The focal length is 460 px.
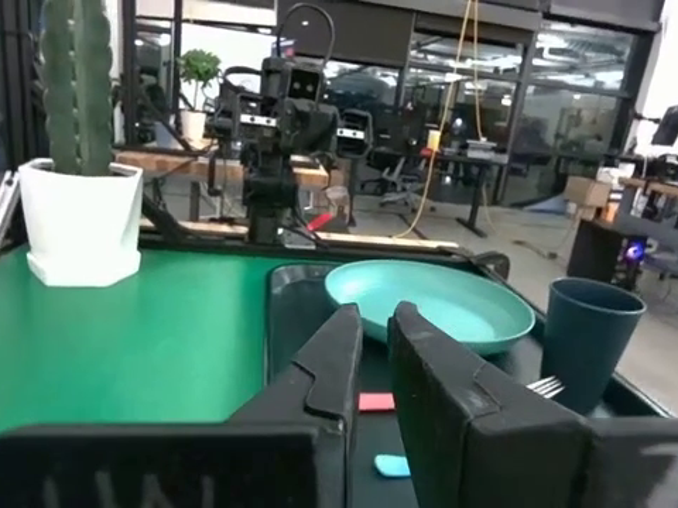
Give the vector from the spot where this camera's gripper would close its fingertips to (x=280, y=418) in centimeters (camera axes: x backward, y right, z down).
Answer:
(5.1, -1.9, 0.3)

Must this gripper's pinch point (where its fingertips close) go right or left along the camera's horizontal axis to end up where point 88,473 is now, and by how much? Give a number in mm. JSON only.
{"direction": "left", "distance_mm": 30}

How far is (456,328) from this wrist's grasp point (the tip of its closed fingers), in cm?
47.2

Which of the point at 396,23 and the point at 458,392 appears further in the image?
the point at 396,23

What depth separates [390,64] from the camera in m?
4.775

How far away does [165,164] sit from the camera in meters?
1.770

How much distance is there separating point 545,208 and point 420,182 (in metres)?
1.774

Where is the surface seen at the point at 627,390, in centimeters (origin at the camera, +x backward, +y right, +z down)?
(-42.9, 27.4, 12.9)

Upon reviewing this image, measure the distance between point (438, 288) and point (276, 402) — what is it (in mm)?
602

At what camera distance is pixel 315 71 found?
0.581 m

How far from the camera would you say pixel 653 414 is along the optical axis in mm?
399

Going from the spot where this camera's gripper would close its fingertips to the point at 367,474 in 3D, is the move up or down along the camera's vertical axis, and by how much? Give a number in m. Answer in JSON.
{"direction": "down", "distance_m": 0.139}

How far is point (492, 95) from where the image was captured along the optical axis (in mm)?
5080

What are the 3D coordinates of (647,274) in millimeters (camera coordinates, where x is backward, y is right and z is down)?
(-3802, 2597, 171)

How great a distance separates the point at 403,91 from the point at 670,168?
255.5 centimetres

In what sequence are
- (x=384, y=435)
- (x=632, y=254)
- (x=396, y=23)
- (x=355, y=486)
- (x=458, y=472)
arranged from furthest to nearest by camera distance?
(x=396, y=23) > (x=632, y=254) > (x=384, y=435) > (x=355, y=486) > (x=458, y=472)

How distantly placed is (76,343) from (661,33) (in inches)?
251.24

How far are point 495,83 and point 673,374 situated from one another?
3.681m

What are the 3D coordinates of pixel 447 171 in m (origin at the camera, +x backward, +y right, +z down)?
(-5.044, 1.193, -0.913)

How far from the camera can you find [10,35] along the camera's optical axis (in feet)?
2.171

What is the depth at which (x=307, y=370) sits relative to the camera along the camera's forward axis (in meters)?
0.072

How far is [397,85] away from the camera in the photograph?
4806 mm

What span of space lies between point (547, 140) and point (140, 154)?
4.861 m

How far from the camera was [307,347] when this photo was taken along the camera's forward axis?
0.079m

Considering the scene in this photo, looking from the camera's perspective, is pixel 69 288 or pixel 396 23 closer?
pixel 69 288

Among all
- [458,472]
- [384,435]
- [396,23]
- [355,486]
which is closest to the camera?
[458,472]

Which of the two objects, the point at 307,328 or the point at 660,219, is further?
the point at 660,219
